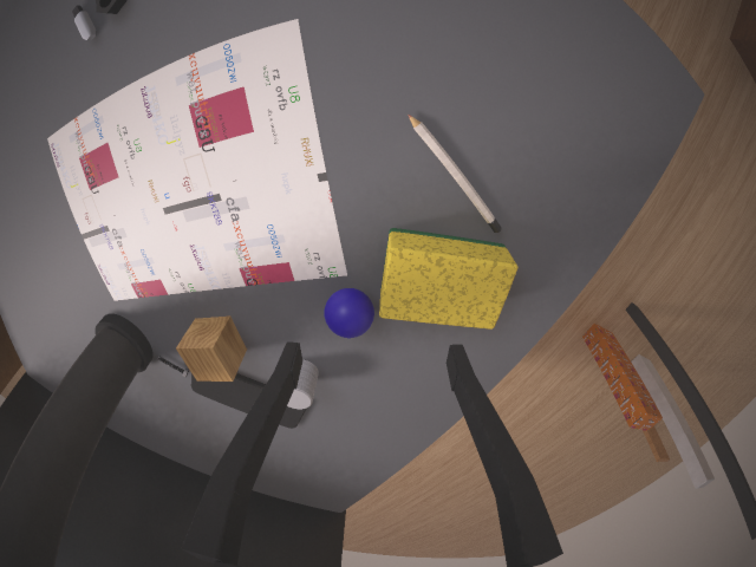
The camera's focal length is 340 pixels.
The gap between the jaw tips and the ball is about eleven centimetres.
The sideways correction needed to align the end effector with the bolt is twenty-six centimetres to the left.
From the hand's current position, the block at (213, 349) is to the left.
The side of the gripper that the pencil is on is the right.
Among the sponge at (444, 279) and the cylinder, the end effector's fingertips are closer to the sponge.
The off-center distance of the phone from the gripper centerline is seventeen centimetres to the left.
